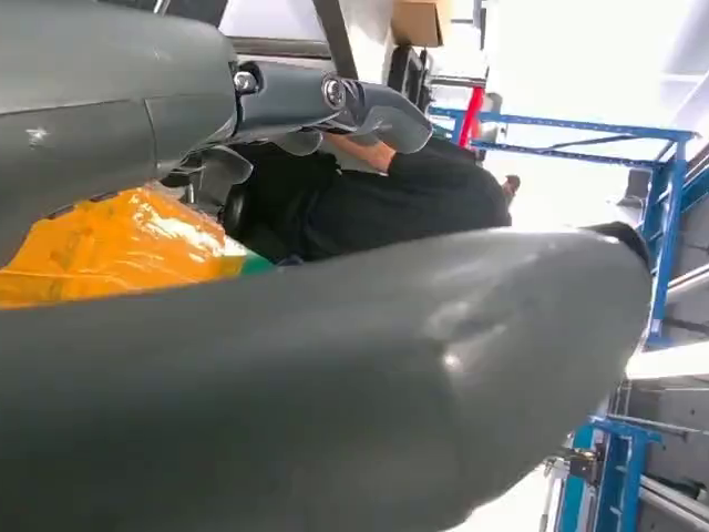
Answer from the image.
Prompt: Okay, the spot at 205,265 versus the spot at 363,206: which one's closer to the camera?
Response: the spot at 205,265

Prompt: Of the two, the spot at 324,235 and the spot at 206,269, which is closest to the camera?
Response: the spot at 206,269

